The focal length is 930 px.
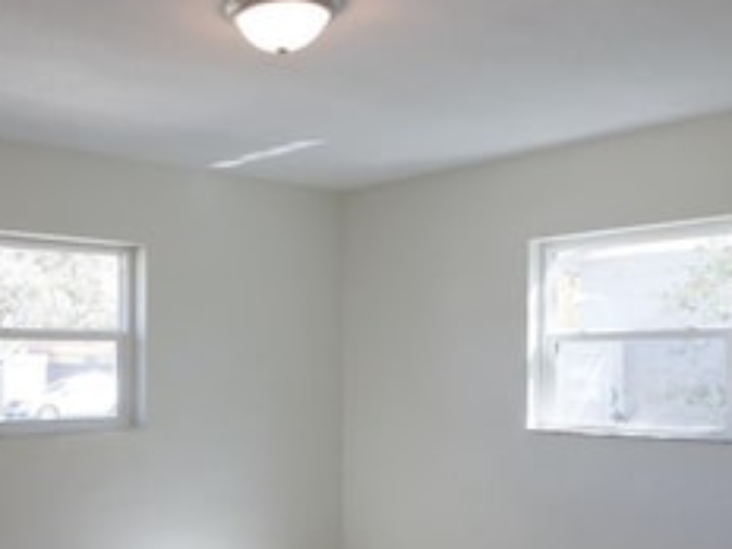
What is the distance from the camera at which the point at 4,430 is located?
4028 millimetres

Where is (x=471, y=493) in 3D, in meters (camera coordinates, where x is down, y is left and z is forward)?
(1.16, -0.53, 5.06)

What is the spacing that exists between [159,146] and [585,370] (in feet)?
7.61

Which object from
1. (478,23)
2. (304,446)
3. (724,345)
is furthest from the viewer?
(304,446)

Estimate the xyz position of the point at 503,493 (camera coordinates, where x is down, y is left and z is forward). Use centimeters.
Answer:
(113, -67, 494)

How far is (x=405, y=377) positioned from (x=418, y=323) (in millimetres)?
308

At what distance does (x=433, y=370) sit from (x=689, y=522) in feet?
4.81

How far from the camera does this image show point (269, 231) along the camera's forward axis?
17.6ft

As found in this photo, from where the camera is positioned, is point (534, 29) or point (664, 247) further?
point (664, 247)

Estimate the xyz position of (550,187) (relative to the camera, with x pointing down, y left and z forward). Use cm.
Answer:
(-39, -83, 492)

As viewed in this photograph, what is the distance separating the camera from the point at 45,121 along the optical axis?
153 inches

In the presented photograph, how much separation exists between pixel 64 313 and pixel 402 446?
6.78ft

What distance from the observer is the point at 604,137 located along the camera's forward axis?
472cm

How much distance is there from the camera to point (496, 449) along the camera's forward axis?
4.99 meters

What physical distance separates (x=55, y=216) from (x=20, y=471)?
48.9 inches

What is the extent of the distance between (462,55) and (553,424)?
218 centimetres

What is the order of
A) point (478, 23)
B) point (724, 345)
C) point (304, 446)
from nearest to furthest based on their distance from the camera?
point (478, 23) < point (724, 345) < point (304, 446)

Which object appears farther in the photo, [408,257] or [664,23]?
[408,257]

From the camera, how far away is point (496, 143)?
4748mm

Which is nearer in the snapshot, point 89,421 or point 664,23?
point 664,23

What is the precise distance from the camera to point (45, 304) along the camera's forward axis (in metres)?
4.38

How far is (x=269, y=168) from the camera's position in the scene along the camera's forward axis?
5074 mm

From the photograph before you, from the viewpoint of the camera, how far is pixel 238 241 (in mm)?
5189
